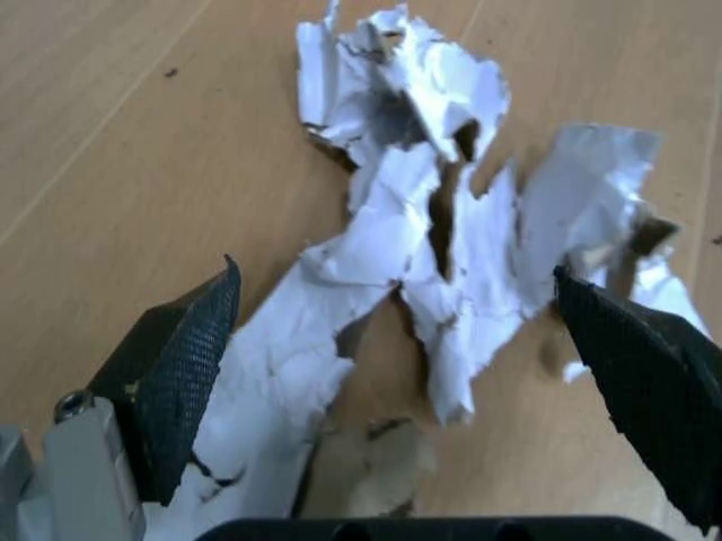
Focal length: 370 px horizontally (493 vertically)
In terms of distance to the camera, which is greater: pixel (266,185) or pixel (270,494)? pixel (266,185)
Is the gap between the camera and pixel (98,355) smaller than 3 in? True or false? false
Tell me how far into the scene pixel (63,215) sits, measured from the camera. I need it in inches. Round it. 7
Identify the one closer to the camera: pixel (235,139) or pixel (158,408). pixel (158,408)
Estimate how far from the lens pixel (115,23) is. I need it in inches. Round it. 9
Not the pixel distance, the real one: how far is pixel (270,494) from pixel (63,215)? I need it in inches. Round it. 6
